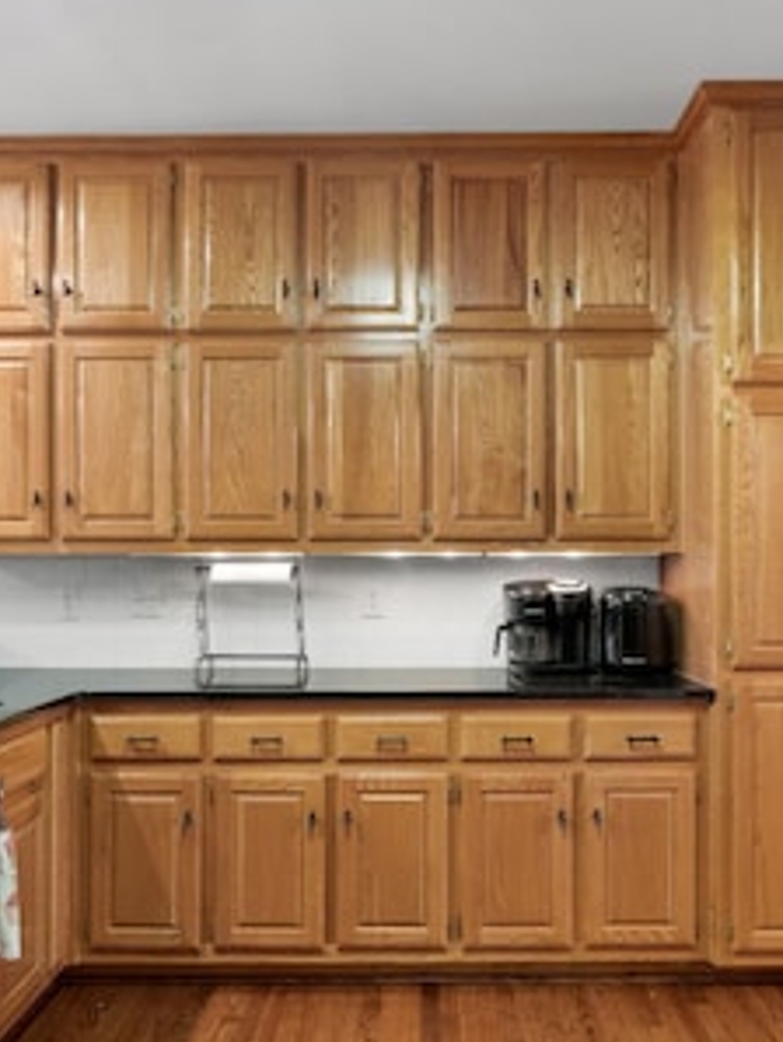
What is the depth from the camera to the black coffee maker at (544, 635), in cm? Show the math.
Edges: (544, 578), (544, 678)
Real size across the view ≈ 31.8 cm
Size in pixels = 678 - 578 = 100 px
Focal length ≈ 1080 px
Depth = focal length · real size / size in pixels = 1080 · 31.8 / 100 = 343.4 cm
